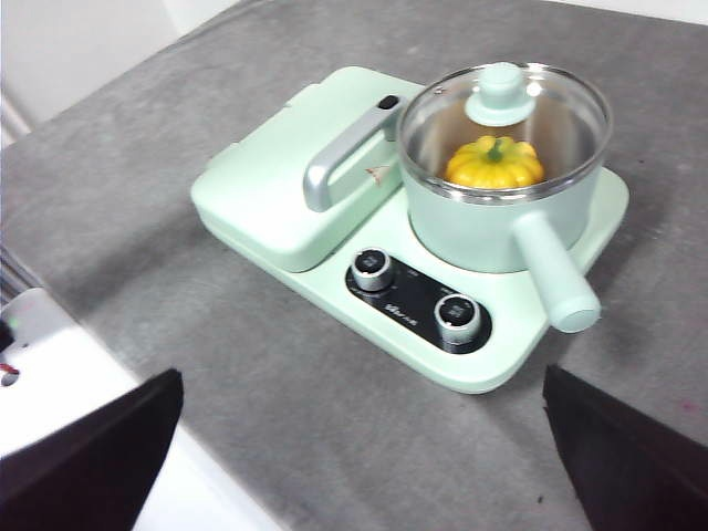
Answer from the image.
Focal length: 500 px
is the pumpkin more right than the gripper fingers
Yes.

How much should the hand move in the plane at right angles to the fingers to point right at the lid seen at column 482, row 105, in inches? Round it.
Right by 3 in and up by 2 in.

What's the along-axis gap between the gripper tips and the pumpkin, in inches? Round it.
12 in.

In the direction the gripper is pointing, how far off is the lid seen at column 482, row 105, in inches? Round it.
11 in.

